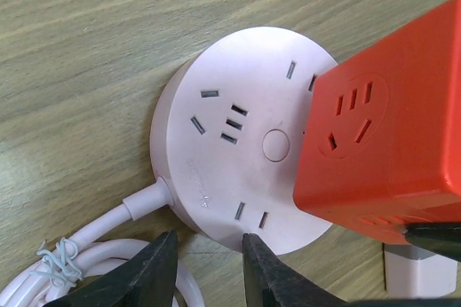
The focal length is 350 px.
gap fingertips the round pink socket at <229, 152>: 3.8 centimeters
